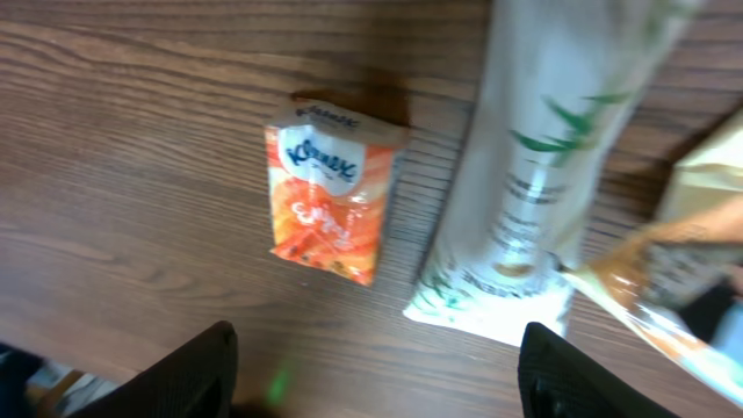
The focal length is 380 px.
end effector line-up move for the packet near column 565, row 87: right by 0.047 meters / up by 0.059 meters
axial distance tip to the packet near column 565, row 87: 0.023 meters
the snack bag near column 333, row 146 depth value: 0.138 meters
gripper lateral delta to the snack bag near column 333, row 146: left by 0.014 meters
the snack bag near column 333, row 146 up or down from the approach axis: up
